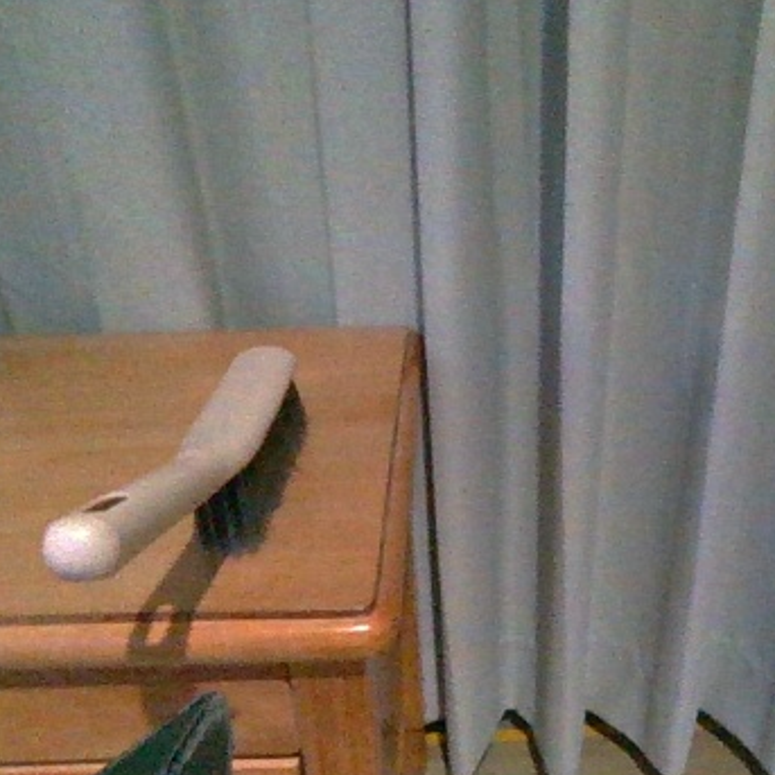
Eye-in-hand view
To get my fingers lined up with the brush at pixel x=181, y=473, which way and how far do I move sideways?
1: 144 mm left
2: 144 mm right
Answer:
1: 144 mm left
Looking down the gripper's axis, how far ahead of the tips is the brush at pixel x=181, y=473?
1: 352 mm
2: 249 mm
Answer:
2: 249 mm
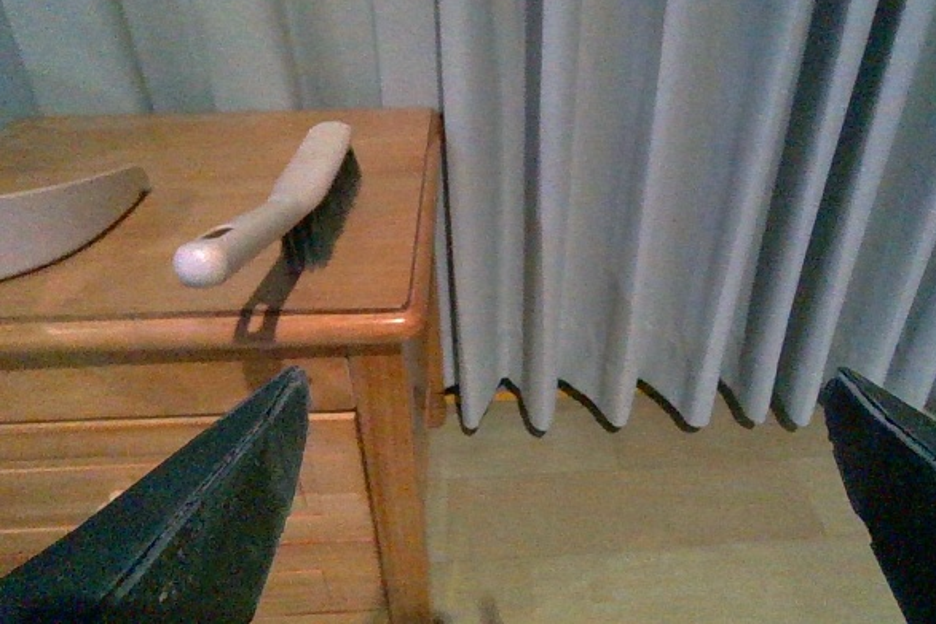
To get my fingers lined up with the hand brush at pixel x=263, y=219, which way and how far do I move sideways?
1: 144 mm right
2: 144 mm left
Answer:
2: 144 mm left
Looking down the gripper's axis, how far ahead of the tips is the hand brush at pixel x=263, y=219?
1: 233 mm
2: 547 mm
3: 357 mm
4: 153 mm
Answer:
1: 233 mm
